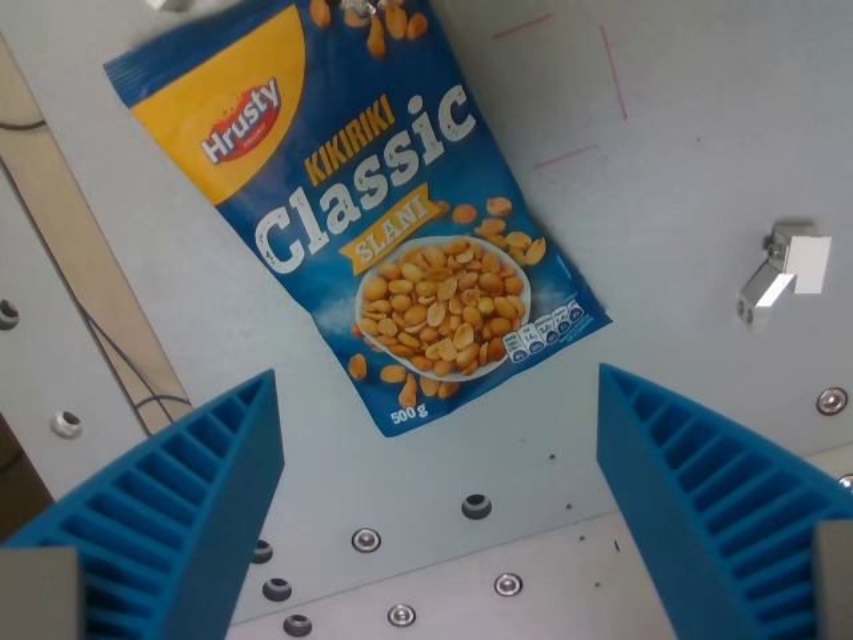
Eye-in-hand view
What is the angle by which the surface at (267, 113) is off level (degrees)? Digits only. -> 2
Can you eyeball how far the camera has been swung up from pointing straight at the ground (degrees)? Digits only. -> 23
